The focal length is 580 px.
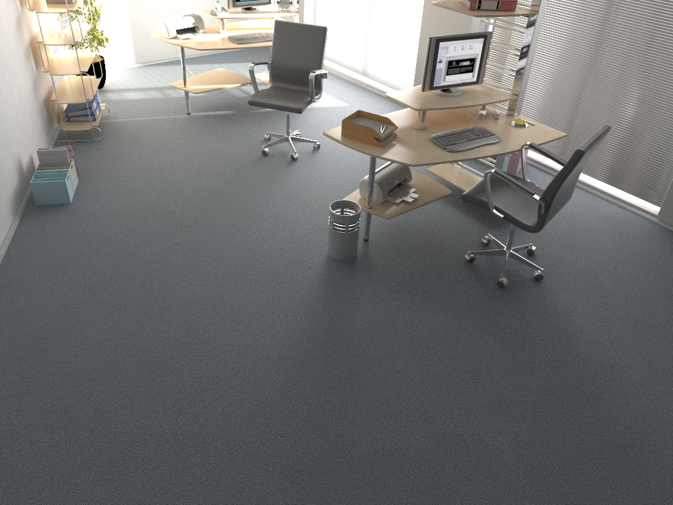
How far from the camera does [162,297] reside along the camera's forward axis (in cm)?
359

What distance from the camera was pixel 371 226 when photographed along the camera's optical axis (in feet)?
14.4

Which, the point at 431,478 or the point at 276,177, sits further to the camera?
the point at 276,177

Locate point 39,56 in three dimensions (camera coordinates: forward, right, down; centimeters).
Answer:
(488, -249, -164)

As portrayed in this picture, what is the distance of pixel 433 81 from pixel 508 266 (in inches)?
54.9

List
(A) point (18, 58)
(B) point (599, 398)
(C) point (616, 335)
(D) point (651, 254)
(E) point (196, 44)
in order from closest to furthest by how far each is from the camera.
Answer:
1. (B) point (599, 398)
2. (C) point (616, 335)
3. (D) point (651, 254)
4. (A) point (18, 58)
5. (E) point (196, 44)

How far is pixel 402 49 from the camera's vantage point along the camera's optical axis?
6.32 meters

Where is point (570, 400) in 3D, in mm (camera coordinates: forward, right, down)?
(3069, 1234, 777)

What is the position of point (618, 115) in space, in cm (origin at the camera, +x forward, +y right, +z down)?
(468, 227, -110)

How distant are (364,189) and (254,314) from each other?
123 centimetres

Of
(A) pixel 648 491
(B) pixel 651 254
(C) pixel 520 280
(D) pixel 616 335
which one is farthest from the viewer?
(B) pixel 651 254

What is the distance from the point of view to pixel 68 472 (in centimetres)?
258

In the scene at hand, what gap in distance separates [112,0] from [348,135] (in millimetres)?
4307

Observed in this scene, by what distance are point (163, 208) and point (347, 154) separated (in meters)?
1.79

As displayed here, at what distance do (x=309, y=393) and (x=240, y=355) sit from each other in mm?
464

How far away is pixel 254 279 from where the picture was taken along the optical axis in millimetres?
3779

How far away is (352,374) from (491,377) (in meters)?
0.76

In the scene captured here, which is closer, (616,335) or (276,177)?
(616,335)

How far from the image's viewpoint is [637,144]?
4.63 metres

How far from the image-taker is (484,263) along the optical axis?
160 inches

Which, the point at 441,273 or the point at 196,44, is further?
the point at 196,44

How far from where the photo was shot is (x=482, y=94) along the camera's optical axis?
14.0ft

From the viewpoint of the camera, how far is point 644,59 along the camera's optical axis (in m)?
4.38
